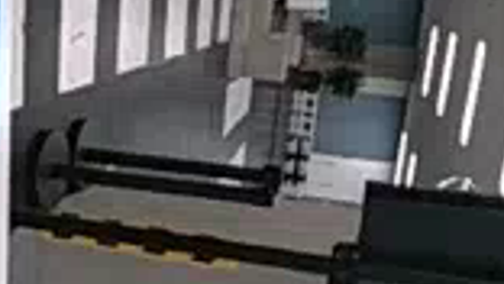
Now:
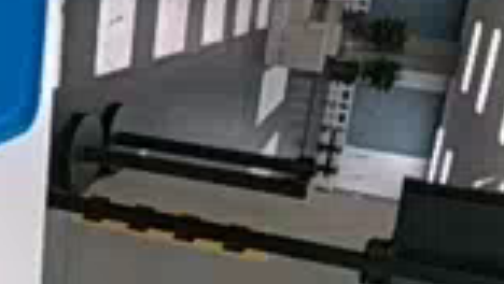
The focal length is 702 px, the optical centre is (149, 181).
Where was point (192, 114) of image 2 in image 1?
[158, 128]
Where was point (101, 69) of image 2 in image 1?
[65, 87]
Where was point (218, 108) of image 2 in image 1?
[184, 120]
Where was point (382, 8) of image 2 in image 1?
[341, 16]
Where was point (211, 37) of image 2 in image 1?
[174, 51]
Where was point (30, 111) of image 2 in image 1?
out of view
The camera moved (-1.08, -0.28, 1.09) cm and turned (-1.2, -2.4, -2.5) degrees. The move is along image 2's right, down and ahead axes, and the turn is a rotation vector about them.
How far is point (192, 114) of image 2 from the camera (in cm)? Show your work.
Match in image 1: (158, 128)
Lens distortion: small
Corrected for the turn = (158, 128) rotated by (1.2, 2.4, 2.5) degrees = (190, 114)
Shift in x = 190 - 192 = -2 px, too small to triangulate
Depth ≈ 446.3 cm
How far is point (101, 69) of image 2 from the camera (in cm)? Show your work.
Match in image 1: (65, 87)
Lens distortion: small
Corrected for the turn = (65, 87) rotated by (1.2, 2.4, 2.5) degrees = (99, 69)
Shift in x = 99 - 101 = -2 px, too small to triangulate
Depth ≈ 286.1 cm
